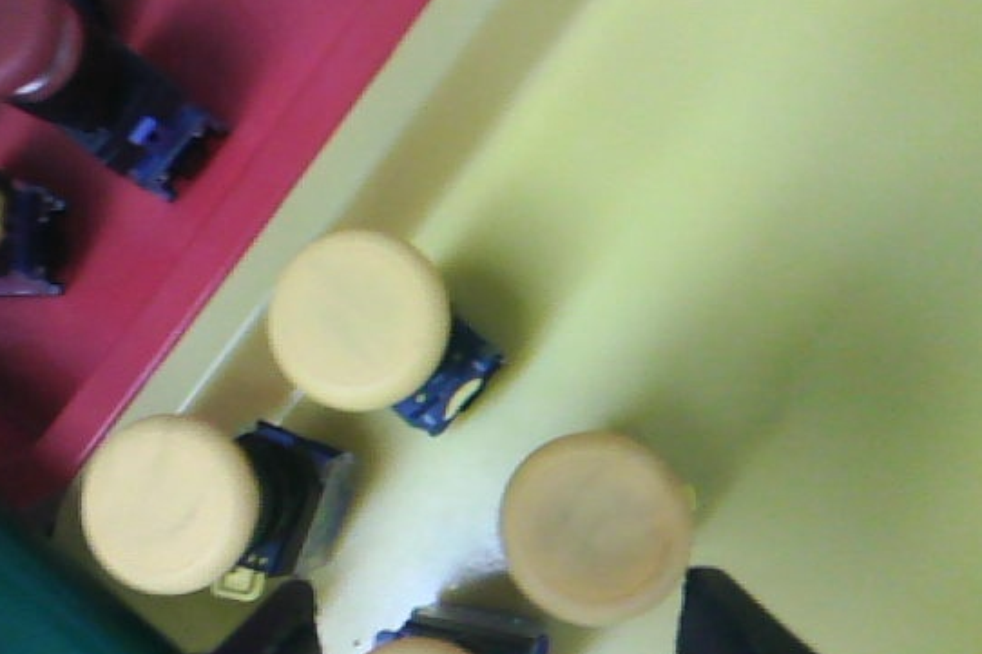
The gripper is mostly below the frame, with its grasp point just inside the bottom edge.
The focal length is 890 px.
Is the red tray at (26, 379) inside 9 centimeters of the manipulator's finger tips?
no
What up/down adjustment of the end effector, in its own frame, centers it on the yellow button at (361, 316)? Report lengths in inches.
The up/down offset of the yellow button at (361, 316) from the tool axis, in the tool frame, is 0.9 inches up.
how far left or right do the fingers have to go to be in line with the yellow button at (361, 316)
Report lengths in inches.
1.2 inches left to line up with the yellow button at (361, 316).
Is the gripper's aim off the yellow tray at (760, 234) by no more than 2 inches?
no
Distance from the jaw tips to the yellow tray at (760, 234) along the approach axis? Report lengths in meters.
0.145 meters or so.
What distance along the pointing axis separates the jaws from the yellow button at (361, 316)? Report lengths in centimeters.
About 7.6 centimeters.
